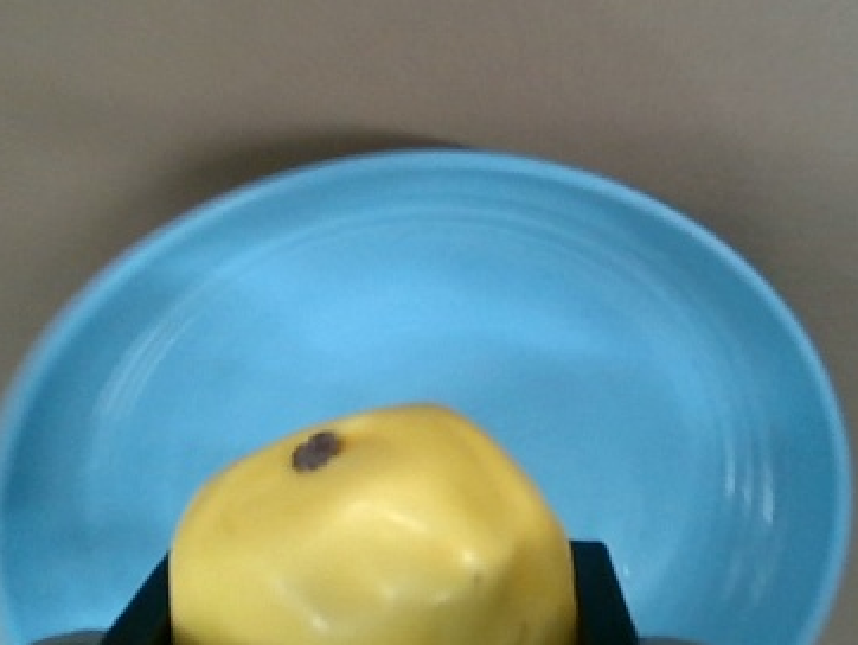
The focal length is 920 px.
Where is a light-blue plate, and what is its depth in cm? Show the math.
Position in the image: (515, 292)
Opposite edges: (8, 392), (845, 439)
Size in pixels = √((845 − 8)² + (439 − 392)²) = 838 px
Physical size ≈ 18.6 cm
Distance from the camera = focal length × physical size / size in pixels = 920 × 18.6 / 838 = 20.4 cm
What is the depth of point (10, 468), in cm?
20.3
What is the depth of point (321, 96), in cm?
19.9
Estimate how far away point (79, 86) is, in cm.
19.4
